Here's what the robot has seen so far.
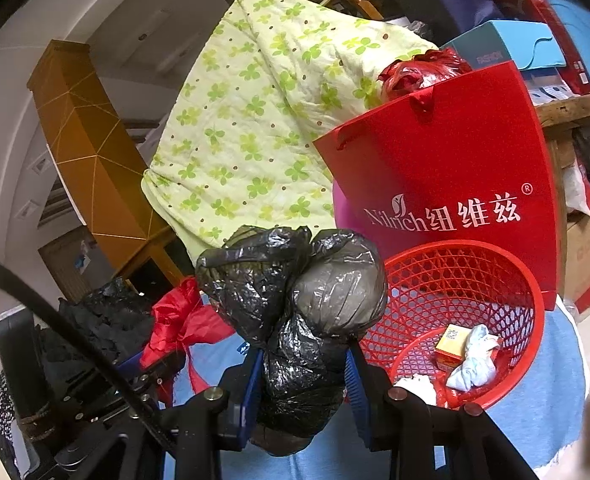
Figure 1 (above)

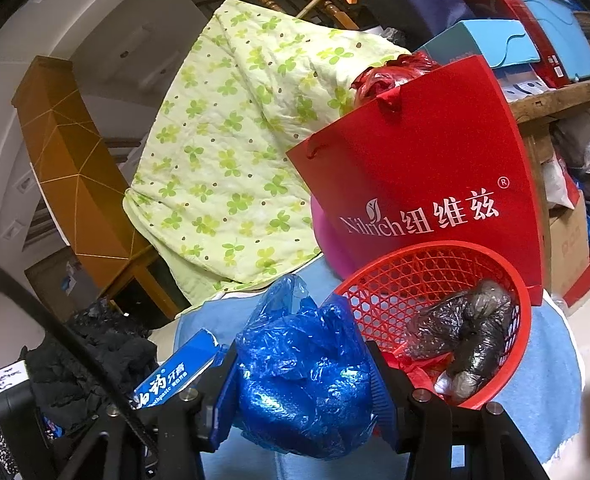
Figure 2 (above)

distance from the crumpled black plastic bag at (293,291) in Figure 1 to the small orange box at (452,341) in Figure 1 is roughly 26.1 centimetres
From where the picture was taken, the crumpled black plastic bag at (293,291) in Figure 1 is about 10.2 centimetres away.
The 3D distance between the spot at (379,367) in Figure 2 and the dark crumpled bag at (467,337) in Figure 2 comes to 15.6 centimetres.
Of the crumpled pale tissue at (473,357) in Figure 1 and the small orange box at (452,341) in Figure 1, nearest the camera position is the crumpled pale tissue.
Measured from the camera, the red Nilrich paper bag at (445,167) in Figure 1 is 23.7 centimetres away.
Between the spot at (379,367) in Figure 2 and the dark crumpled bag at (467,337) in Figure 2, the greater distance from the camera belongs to the dark crumpled bag at (467,337) in Figure 2.
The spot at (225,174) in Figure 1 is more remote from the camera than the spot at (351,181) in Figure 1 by 79.9 centimetres.
